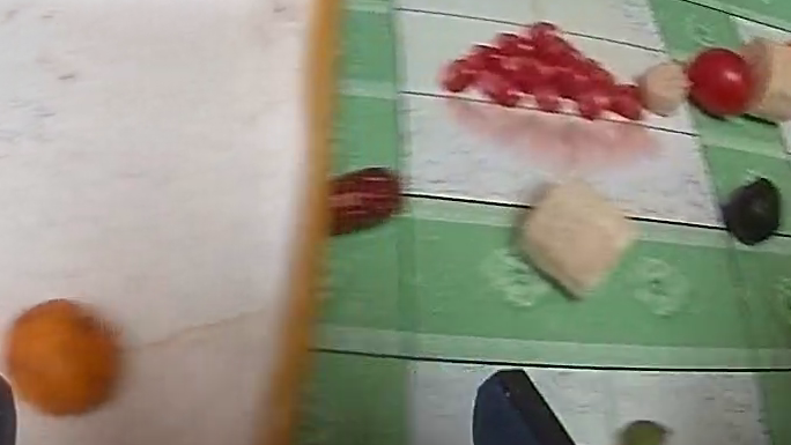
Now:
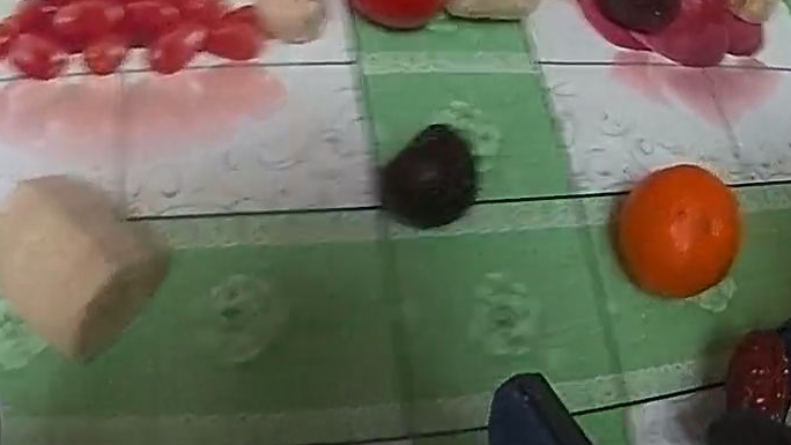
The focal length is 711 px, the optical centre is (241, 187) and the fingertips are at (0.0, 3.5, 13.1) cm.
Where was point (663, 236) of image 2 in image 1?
out of view
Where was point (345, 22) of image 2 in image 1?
[686, 107]
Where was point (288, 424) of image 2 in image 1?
[694, 356]
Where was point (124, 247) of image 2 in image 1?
[625, 231]
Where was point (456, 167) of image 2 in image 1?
[775, 205]
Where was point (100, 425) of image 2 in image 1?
[589, 349]
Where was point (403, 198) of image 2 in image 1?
[742, 224]
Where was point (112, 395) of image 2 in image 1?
[594, 329]
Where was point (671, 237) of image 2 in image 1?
out of view
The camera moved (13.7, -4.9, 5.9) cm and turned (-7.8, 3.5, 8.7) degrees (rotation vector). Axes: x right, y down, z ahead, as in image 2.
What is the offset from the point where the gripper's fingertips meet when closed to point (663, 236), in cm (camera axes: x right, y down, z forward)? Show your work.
In image 1: out of view, so can't triangulate
Depth ≈ 15.5 cm
Right of the camera ≈ 10.5 cm
Down from the camera ≈ 1.2 cm
Offset = (right, down, depth) - fingertips = (10.5, 1.2, 15.5) - (0.0, 3.5, 13.1) = (10.5, -2.3, 2.4) cm
Is that point where the fingertips would close? no
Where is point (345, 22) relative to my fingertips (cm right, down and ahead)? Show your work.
In image 1: (686, 107)
Lens distortion: too large to triangulate
Depth ≈ 21.1 cm
Right of the camera ≈ 3.2 cm
Down from the camera ≈ -5.0 cm
Offset = (right, down, depth) - fingertips = (3.2, -5.0, 21.1) - (0.0, 3.5, 13.1) = (3.2, -8.5, 8.0) cm
Is that point where the fingertips would close? no
